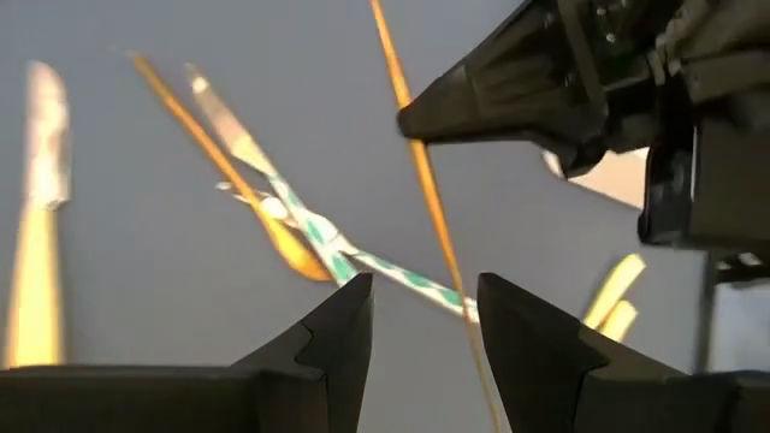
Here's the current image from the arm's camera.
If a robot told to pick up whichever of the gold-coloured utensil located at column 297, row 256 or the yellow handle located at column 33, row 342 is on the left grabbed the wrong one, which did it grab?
The gold-coloured utensil
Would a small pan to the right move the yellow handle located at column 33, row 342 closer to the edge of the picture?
Yes
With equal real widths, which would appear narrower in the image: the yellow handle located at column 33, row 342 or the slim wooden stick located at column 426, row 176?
The slim wooden stick
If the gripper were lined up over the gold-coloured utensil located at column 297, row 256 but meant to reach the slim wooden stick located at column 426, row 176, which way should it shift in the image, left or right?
Right
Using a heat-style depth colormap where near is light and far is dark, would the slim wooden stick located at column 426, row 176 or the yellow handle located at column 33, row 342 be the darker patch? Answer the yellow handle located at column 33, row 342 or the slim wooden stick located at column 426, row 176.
The slim wooden stick
